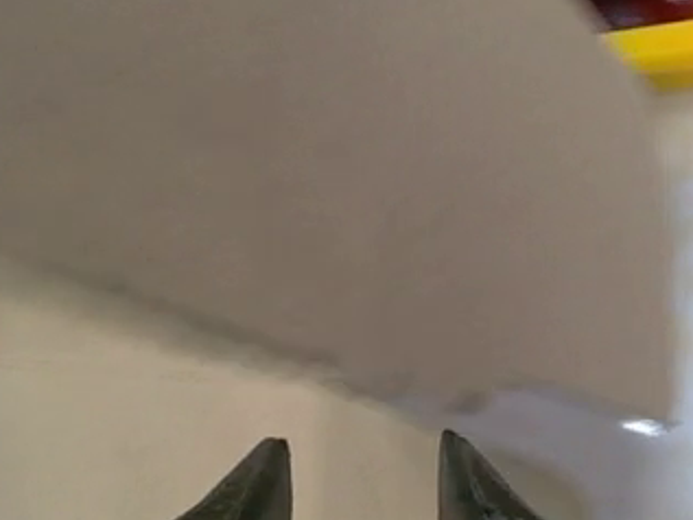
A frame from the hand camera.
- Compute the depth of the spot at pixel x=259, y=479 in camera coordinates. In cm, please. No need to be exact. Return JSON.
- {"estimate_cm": 12}
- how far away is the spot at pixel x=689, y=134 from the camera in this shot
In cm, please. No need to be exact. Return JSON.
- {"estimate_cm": 32}
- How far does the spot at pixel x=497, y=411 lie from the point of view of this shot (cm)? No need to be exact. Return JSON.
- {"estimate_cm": 33}
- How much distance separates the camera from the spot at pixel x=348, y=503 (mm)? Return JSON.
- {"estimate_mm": 344}
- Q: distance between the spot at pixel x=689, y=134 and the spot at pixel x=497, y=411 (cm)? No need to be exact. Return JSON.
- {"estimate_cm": 13}
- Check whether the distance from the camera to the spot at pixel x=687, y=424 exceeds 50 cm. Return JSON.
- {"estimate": false}
